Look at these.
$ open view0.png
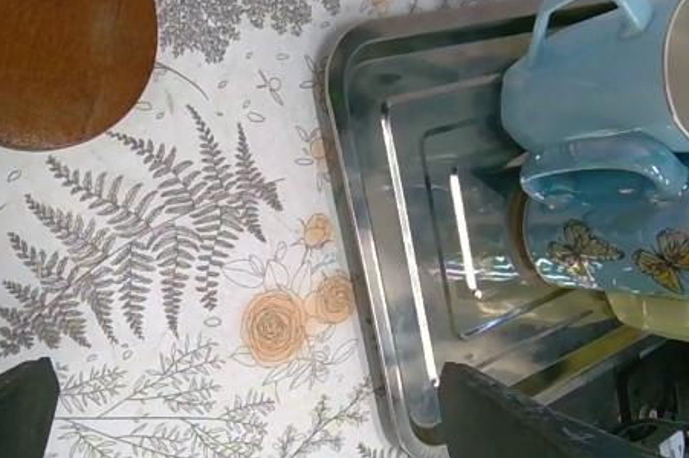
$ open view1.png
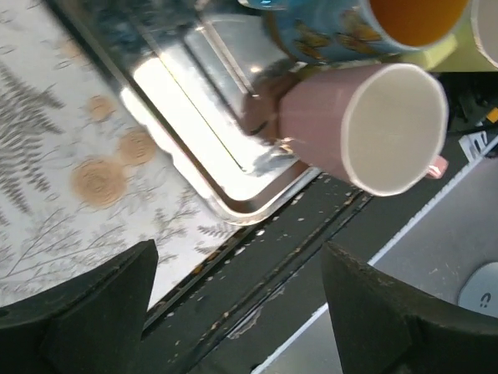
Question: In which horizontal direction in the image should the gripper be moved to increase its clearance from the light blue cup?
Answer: Left

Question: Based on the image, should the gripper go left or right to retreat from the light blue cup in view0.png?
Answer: Left

